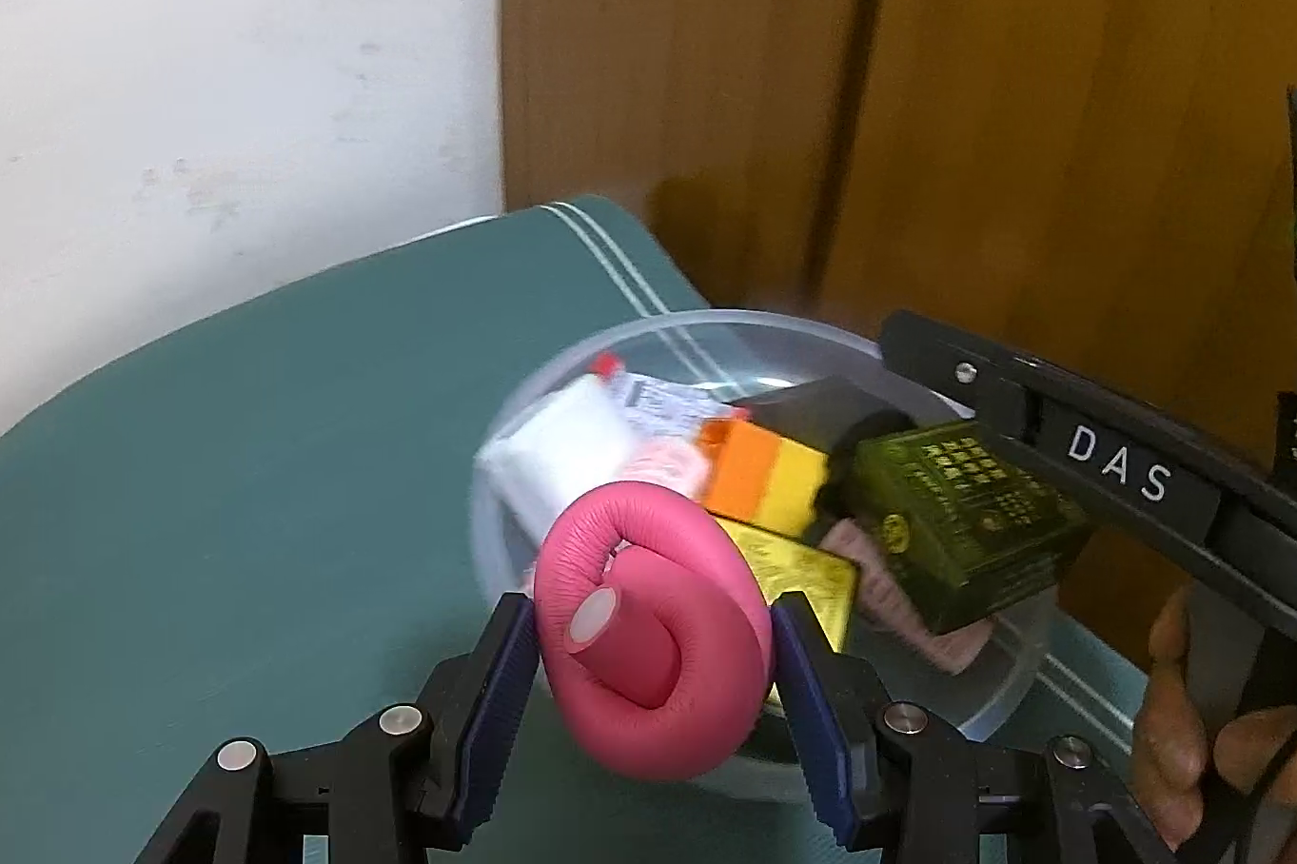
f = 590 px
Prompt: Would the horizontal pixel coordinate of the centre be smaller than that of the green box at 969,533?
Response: Yes.

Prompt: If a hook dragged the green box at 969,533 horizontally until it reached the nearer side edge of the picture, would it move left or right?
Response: Right.

